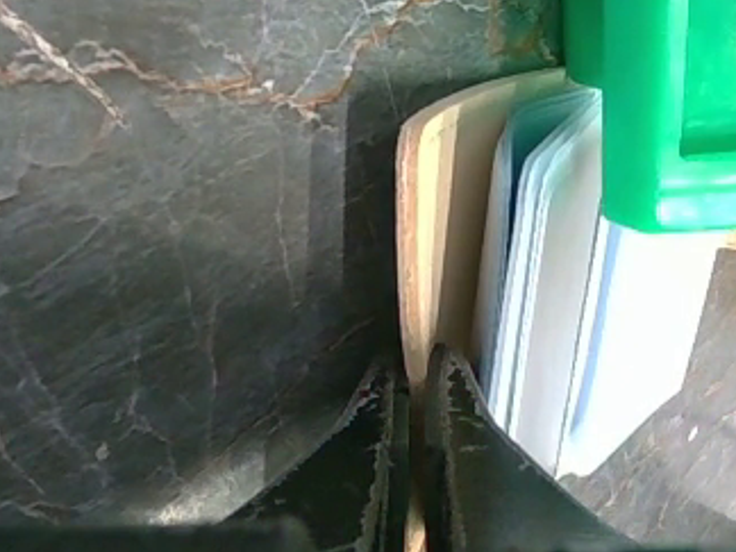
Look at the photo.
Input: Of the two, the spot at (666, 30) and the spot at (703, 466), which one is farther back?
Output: spot at (703, 466)
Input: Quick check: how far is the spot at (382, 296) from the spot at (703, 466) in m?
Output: 0.253
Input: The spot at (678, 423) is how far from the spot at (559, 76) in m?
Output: 0.184
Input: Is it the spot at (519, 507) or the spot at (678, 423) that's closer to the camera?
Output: spot at (519, 507)
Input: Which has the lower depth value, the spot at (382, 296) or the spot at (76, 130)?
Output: spot at (76, 130)
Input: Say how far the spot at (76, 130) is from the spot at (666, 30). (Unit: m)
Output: 0.078
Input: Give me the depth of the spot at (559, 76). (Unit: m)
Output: 0.158
